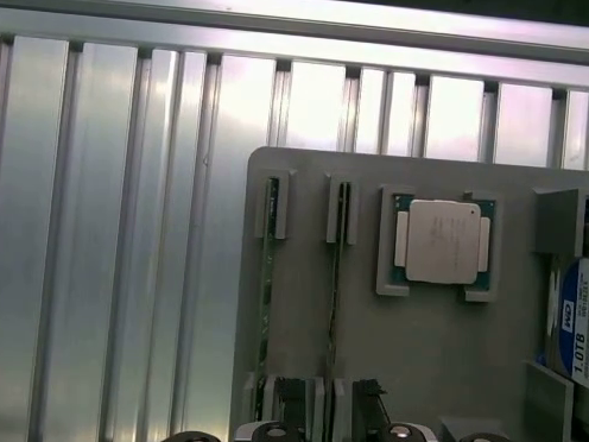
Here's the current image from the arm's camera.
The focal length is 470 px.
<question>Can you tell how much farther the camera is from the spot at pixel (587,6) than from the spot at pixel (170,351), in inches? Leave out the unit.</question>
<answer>33.9</answer>
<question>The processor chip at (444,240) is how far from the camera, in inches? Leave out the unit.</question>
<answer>9.5</answer>
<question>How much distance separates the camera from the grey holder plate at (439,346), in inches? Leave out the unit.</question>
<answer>10.0</answer>
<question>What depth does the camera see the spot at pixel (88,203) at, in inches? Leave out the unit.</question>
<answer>10.5</answer>
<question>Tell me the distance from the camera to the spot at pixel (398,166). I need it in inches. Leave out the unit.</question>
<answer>10.1</answer>
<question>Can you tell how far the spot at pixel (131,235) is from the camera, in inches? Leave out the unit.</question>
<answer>10.5</answer>
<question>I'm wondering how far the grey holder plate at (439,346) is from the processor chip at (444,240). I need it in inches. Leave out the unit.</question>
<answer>2.4</answer>
